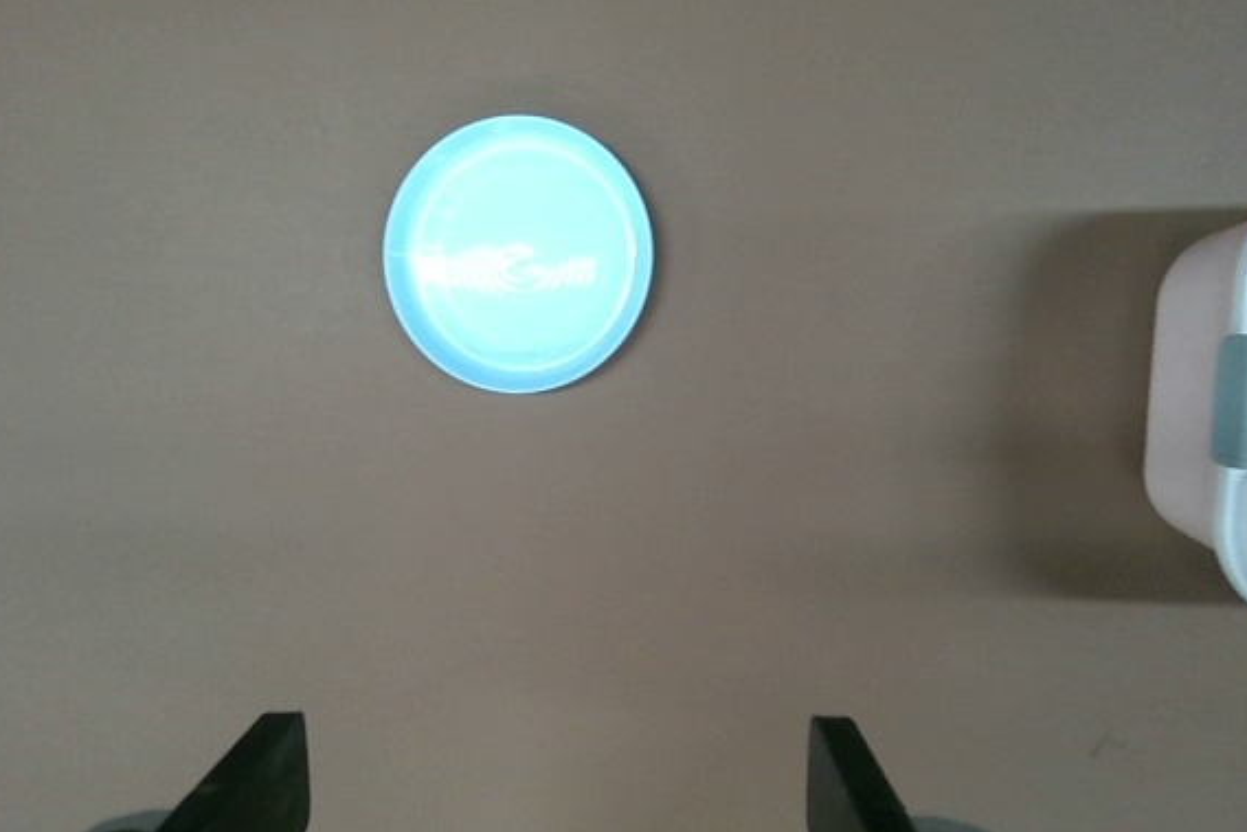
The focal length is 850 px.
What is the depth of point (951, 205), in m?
0.554
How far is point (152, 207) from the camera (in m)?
0.619
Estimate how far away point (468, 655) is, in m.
0.632
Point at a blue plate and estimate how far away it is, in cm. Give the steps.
Pixel: (519, 233)
Edges: (519, 117), (519, 391)
Size in the image = 391 - 117 = 274 px
True size ≈ 18.4 cm
Depth = focal length × true size / size in the image = 850 × 18.4 / 274 = 57.1 cm
